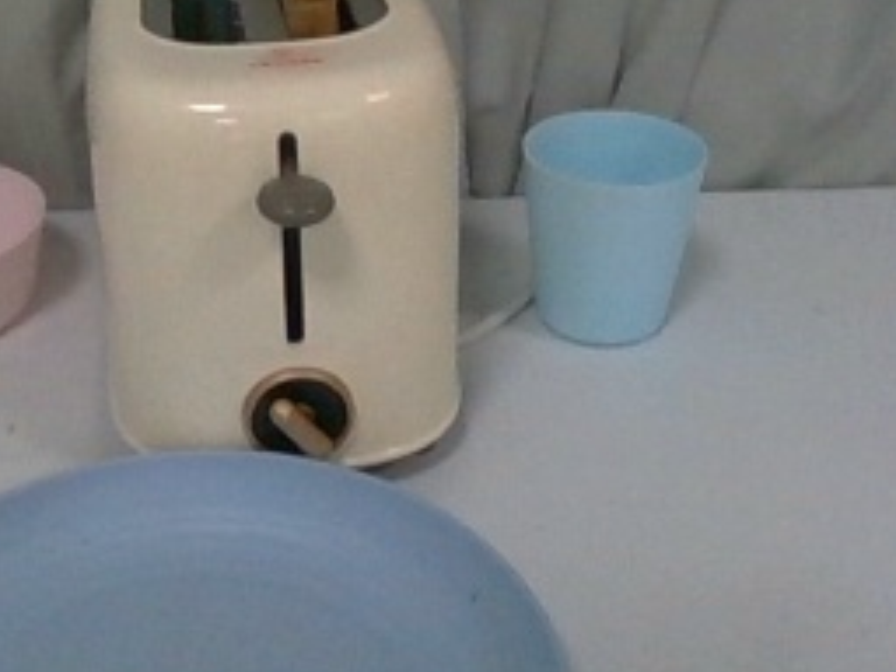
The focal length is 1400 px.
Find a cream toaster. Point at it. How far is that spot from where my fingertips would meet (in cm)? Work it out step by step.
Where the fingertips would meet: at (384, 599), depth: about 10.0 cm
Cream toaster: at (278, 173), depth: about 45.0 cm
Forward = object depth - fingertip depth = 45.0 - 10.0 = 35.0 cm
Right of the fingertips: about -0.7 cm
Down from the fingertips: about -5.9 cm
Straight-line distance = sqrt(forward^2 + right^2 + down^2) = sqrt(35.0^2 + (-0.7)^2 + (-5.9)^2) = 35.5 cm
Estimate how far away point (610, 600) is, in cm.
47.4
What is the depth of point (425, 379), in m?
0.51
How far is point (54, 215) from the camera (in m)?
0.72
